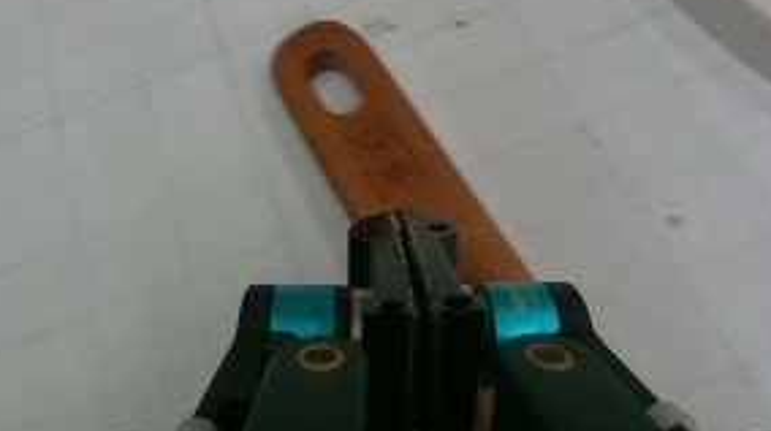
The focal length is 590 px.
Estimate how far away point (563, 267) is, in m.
0.120
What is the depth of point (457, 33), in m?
0.147
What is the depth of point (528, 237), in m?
0.124
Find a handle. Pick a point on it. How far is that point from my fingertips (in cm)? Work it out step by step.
Where the fingertips would meet: pixel (384, 274), depth: about 11.2 cm
Handle: pixel (367, 120), depth: about 13.8 cm
Ahead = object depth - fingertip depth = 13.8 - 11.2 = 2.6 cm
Right of the fingertips: about -0.2 cm
Down from the fingertips: about -3.4 cm
Total distance = sqrt(ahead^2 + right^2 + down^2) = sqrt(2.6^2 + (-0.2)^2 + (-3.4)^2) = 4.3 cm
